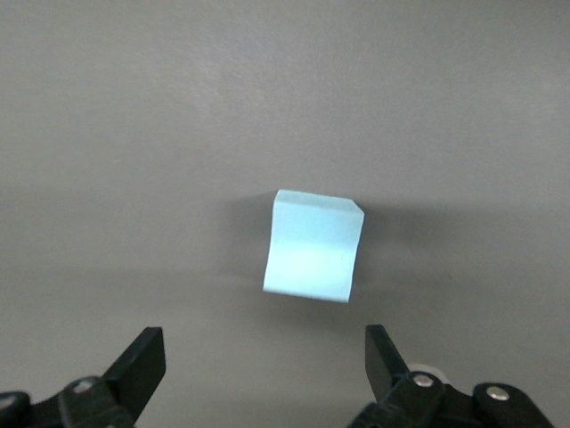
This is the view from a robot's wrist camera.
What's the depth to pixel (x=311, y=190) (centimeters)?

27.2 cm.

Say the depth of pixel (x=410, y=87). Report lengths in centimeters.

25.3 cm.

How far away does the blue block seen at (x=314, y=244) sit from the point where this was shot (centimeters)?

21.7 cm.

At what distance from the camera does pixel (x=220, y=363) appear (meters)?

0.307 m.

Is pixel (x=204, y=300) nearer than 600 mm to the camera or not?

Yes.

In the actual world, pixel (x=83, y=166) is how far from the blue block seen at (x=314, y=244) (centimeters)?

19.9 cm.

